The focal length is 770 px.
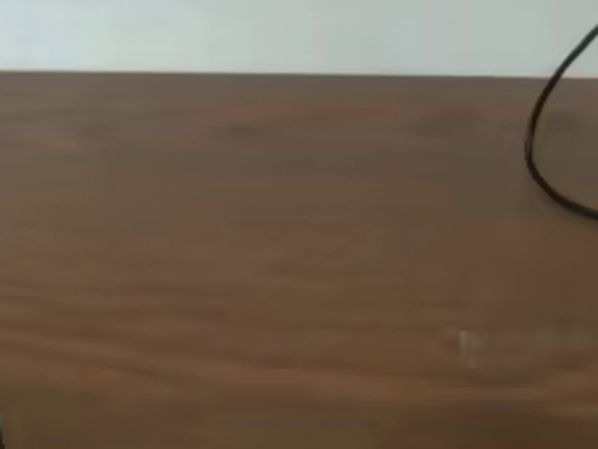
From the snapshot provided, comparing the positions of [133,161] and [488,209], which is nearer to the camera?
[488,209]

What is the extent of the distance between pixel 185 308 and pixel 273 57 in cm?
29.7

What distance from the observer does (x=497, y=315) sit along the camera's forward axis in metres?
0.367

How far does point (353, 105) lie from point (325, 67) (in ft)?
0.221

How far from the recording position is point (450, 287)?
38.9 centimetres

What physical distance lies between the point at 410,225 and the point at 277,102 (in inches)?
7.64

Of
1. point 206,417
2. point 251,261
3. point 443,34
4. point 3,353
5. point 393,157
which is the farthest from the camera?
point 443,34

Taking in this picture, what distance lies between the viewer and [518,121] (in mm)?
533

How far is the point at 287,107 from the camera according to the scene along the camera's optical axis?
1.895 feet

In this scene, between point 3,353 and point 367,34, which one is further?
point 367,34

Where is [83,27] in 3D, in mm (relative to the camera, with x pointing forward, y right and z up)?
(643, -175, 163)

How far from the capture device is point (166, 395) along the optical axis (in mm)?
345

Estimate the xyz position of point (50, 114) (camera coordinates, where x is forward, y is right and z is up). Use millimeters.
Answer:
(594, -185, 83)

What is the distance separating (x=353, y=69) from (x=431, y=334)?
1.037 feet

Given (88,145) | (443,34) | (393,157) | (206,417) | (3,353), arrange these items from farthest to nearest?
(443,34) → (88,145) → (393,157) → (3,353) → (206,417)

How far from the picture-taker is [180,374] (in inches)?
13.99

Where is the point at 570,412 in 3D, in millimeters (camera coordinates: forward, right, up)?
(314, 114, -78)

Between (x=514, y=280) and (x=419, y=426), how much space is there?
0.108m

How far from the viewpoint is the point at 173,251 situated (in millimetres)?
434

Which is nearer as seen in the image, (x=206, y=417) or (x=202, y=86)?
(x=206, y=417)

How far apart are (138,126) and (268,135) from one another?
98 mm

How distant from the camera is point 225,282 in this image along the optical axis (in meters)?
0.407

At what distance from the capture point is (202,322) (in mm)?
384
